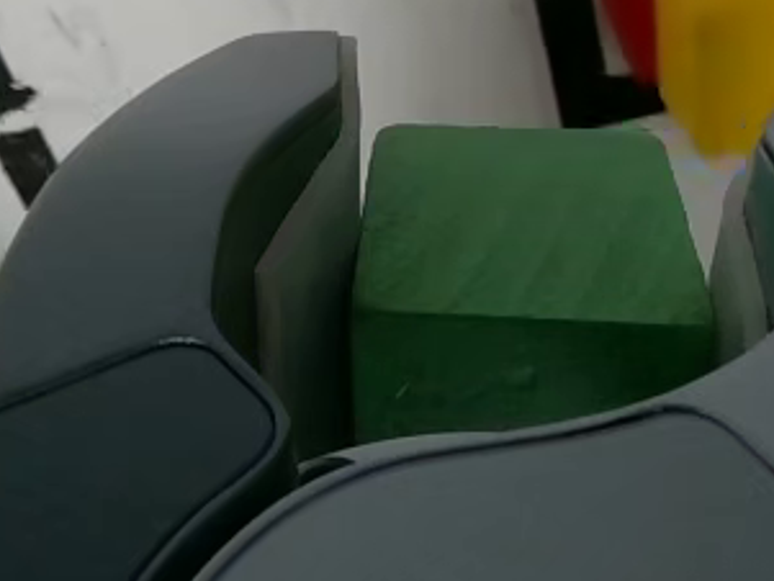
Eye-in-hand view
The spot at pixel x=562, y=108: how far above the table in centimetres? About 0.0 centimeters.
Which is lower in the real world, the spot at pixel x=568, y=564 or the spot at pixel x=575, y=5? The spot at pixel x=575, y=5.
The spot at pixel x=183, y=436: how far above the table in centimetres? About 24.7 centimeters.
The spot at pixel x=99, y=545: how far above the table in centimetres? About 25.5 centimeters.
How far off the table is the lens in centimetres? About 29.6 centimeters.
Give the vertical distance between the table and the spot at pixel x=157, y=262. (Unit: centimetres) About 23.0 centimeters.
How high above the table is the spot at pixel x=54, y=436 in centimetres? About 24.6 centimeters.
